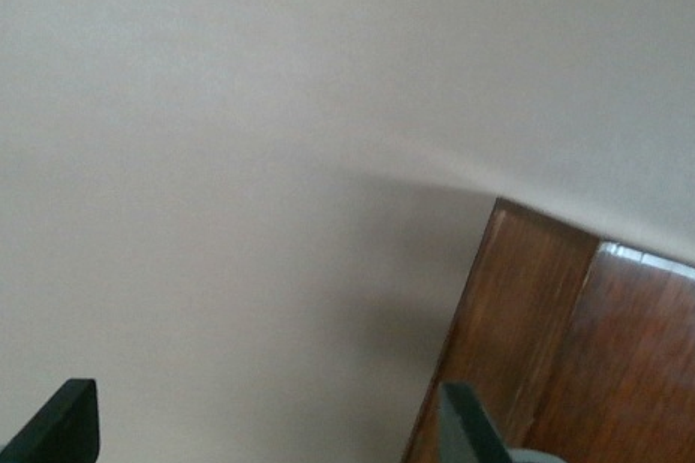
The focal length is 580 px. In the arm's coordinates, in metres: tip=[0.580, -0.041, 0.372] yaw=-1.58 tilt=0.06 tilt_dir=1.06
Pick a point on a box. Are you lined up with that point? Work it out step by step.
Box: pixel (628, 381)
Spot straight below the gripper: (315, 234)
Offset right in the picture ~ 0.184 m
Offset up in the picture ~ -0.059 m
Picture right, in the arm's axes = (cos(yaw), sin(yaw)) = (cos(-1.58), sin(-1.58)) = (-0.009, -1.000)
Picture up, in the arm's axes = (-sin(yaw), cos(yaw)) = (1.000, -0.009)
Move = offset right * picture right + offset up * picture up = 0.184 * (-0.009, -1.000) + (-0.059) * (1.000, -0.009) = (-0.061, -0.183) m
Goal = tip + move = (0.580, -0.041) + (-0.061, -0.183) = (0.519, -0.224) m
Distance to move = sqrt((-0.061)**2 + (-0.183)**2) = 0.193 m
Lined up (within 0.02 m)? 0.193 >= 0.02, so no
